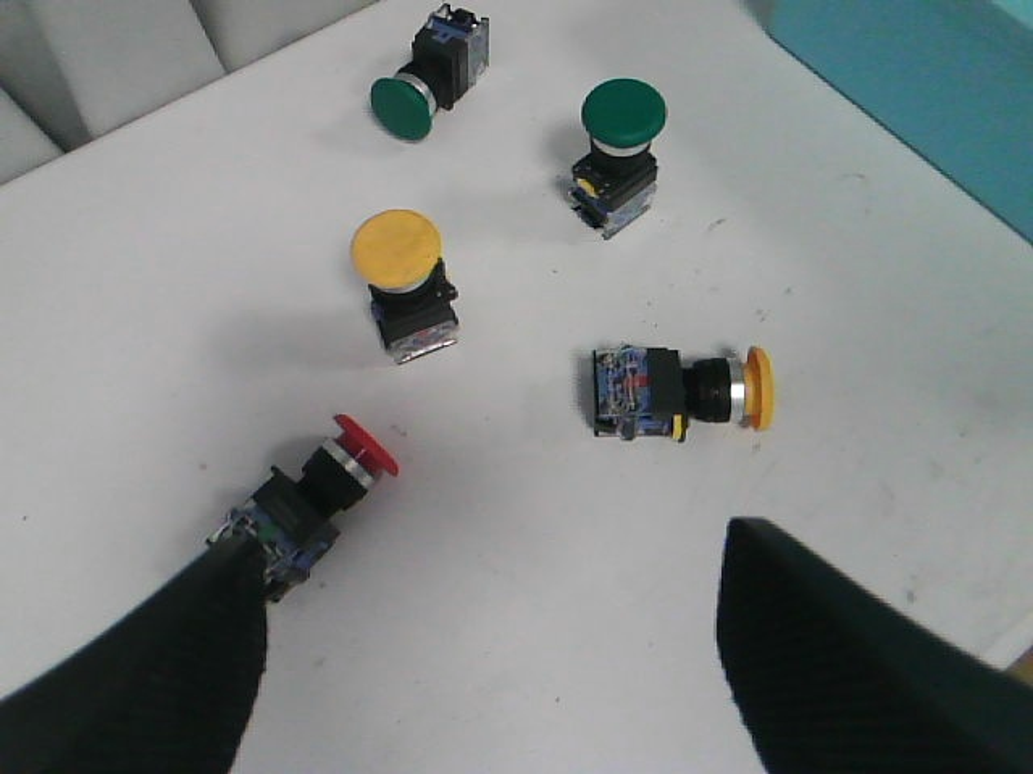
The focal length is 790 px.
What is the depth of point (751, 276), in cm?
40.1
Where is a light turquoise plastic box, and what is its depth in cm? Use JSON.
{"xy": [938, 68], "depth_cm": 38.6}
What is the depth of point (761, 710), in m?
0.095
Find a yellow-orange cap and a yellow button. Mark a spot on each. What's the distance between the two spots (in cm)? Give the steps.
Yellow-orange cap: pixel (759, 374), depth ~ 34.2 cm
Yellow button: pixel (396, 249), depth ~ 32.5 cm
Difference across the image ~ 16.3 cm
Depth difference = 34.2 - 32.5 = 1.7 cm
Distance = sqrt(difference across the image**2 + depth difference**2) = sqrt(16.3**2 + 1.7**2) = 16.4 cm
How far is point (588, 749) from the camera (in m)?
0.313
